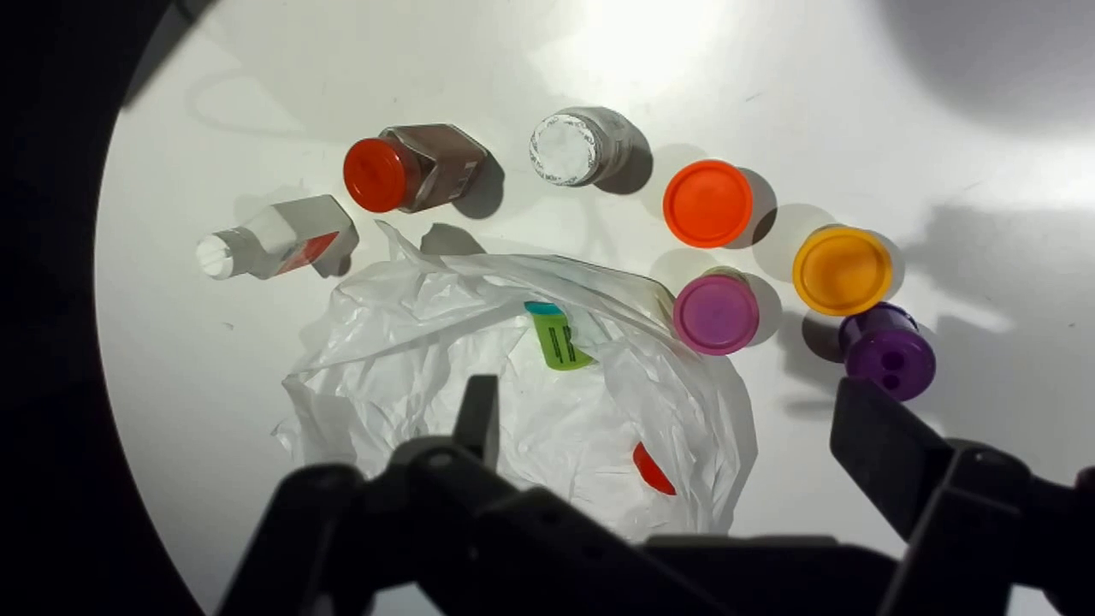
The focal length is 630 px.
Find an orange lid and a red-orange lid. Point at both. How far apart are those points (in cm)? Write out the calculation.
Orange lid: pixel (708, 195), depth ≈ 37.0 cm
Red-orange lid: pixel (374, 172), depth ≈ 37.0 cm
Offset in the image plane ≈ 19.8 cm
Depth offset = 37.0 − 37.0 = 0.0 cm
Distance = √(offset in the image plane² + depth offset²) = √(19.8² + 0.0²) = 19.8 cm
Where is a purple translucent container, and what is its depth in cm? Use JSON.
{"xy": [887, 352], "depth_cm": 35.1}
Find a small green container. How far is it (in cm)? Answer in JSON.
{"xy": [565, 358], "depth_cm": 44.5}
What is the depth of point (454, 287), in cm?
41.1
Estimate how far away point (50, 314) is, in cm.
66.6
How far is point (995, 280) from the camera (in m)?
0.376
